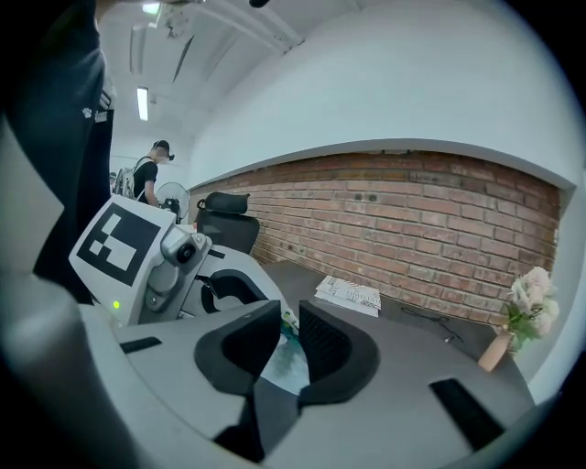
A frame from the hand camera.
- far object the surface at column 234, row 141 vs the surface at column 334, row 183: The surface at column 234, row 141.
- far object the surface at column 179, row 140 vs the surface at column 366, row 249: The surface at column 179, row 140.
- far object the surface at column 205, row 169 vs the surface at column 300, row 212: The surface at column 205, row 169.
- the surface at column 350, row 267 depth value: 66.9 cm.
